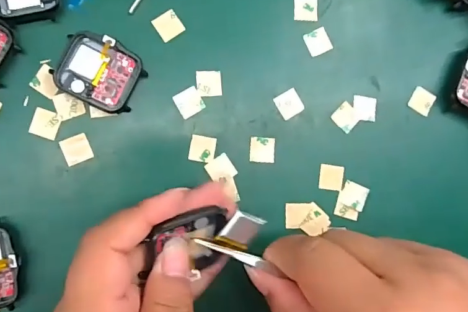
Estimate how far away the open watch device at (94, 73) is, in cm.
24.2
